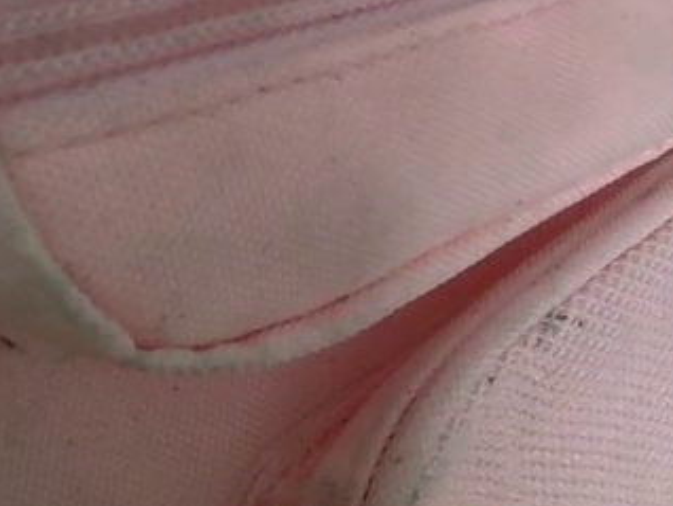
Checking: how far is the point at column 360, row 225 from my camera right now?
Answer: Approx. 9.0 cm.
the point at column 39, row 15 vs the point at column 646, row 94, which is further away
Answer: The point at column 646, row 94.
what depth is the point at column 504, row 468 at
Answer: Approx. 10.4 cm.
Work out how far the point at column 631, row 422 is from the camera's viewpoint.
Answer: Approx. 12.3 cm.
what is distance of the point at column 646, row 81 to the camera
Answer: Approx. 11.4 cm.
